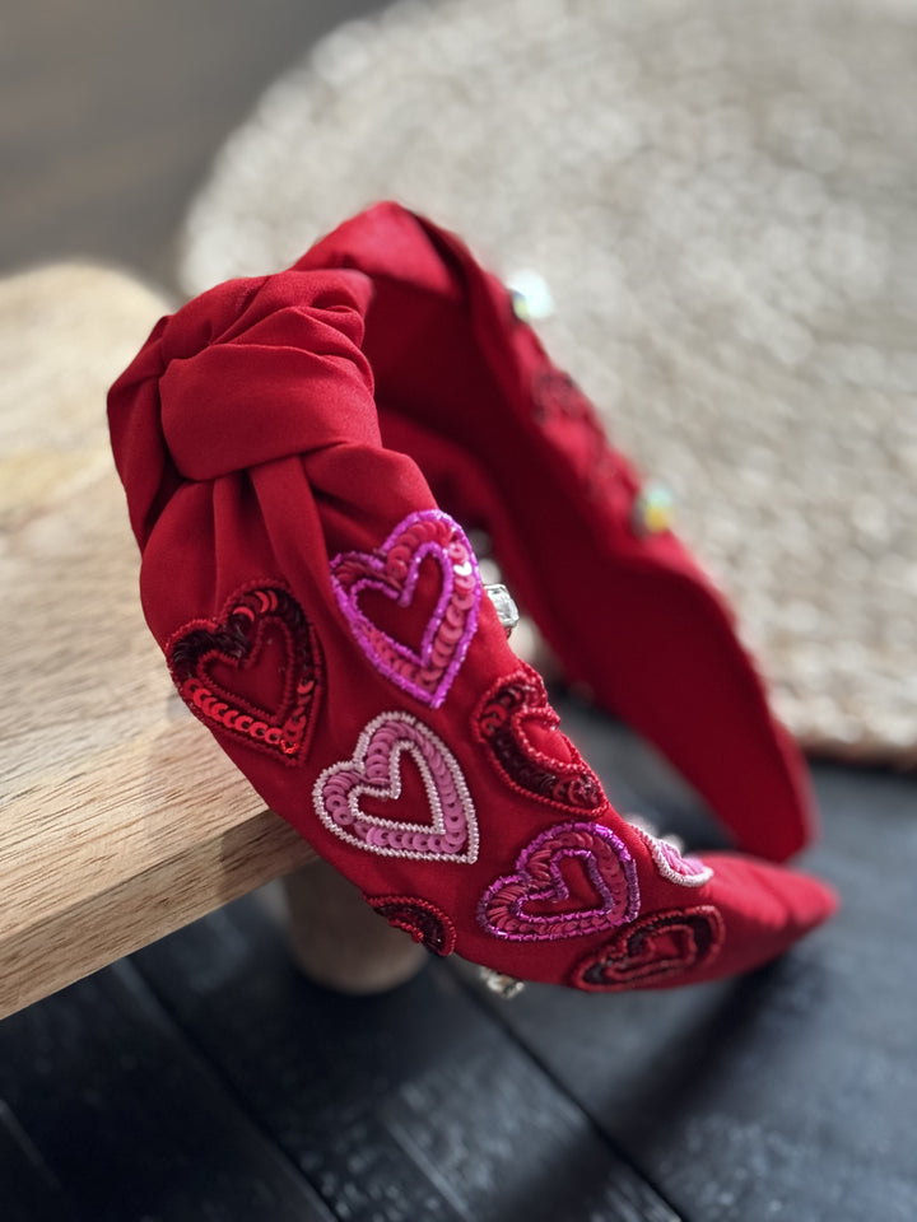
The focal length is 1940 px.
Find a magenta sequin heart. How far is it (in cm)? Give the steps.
Pixel: (403, 588)
Edge pixels: (408, 517), (426, 703)
Size in the image = √((426 - 408)² + (703 - 517)²) = 187 px
Real size ≈ 3.0 cm
Distance = focal length × real size / size in the image = 1940 × 3.0 / 187 = 31.1 cm
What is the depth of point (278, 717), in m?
0.32
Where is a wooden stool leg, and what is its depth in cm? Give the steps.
Pixel: (344, 934)
Edge pixels: (284, 878), (398, 984)
Size in the image = √((398 - 284)² + (984 - 878)²) = 156 px
Real size ≈ 3.4 cm
Distance = focal length × real size / size in the image = 1940 × 3.4 / 156 = 42.3 cm
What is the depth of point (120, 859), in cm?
32.2
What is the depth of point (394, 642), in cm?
31.2
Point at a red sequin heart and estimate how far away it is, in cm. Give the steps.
Pixel: (252, 671)
Edge pixels: (223, 609), (299, 763)
Size in the image = √((299 - 223)² + (763 - 609)²) = 172 px
Real size ≈ 2.8 cm
Distance = focal length × real size / size in the image = 1940 × 2.8 / 172 = 31.6 cm
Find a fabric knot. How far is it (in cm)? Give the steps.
Pixel: (243, 385)
Edge pixels: (116, 461), (371, 293)
Size in the image = √((371 - 116)² + (461 - 293)²) = 305 px
Real size ≈ 5.2 cm
Distance = focal length × real size / size in the image = 1940 × 5.2 / 305 = 33.1 cm
